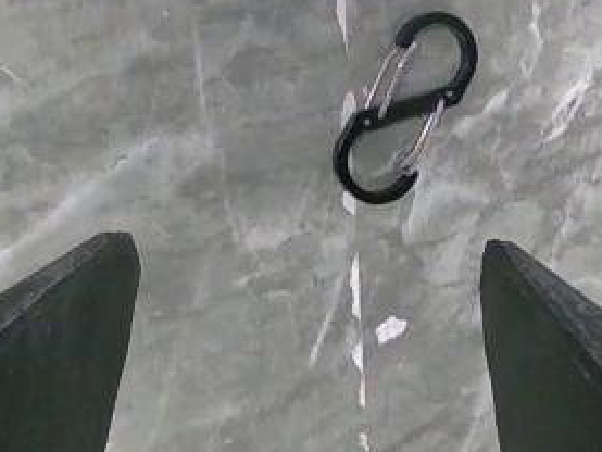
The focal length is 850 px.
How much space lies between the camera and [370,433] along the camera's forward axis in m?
0.23

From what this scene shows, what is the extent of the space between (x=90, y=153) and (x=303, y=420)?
0.289ft

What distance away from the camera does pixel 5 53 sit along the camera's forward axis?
0.18m

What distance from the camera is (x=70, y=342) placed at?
0.12 m

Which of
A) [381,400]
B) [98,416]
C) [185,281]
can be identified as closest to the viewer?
[98,416]

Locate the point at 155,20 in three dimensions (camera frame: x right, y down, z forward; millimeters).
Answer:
(-33, -46, 191)

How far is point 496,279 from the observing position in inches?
5.40

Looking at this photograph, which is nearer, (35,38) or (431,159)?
(35,38)

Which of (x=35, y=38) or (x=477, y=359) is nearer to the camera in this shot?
(x=35, y=38)

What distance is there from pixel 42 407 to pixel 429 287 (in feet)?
0.43

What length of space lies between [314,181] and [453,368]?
0.07 meters

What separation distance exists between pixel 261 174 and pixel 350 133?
0.02 m

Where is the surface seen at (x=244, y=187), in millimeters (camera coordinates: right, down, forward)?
(-13, -9, 206)

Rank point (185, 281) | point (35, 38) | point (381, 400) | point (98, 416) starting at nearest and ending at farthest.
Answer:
point (98, 416) → point (35, 38) → point (185, 281) → point (381, 400)

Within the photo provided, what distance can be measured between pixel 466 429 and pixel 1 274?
5.13 inches

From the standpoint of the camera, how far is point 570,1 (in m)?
0.22

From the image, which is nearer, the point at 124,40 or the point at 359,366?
the point at 124,40

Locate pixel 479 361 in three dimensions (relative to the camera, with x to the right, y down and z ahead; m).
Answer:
(0.049, 0.037, 0.237)

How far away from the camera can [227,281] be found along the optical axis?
0.21 metres

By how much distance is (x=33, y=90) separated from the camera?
18.7 cm

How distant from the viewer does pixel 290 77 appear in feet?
0.67

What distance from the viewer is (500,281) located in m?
0.13

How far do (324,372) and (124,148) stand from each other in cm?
7.7
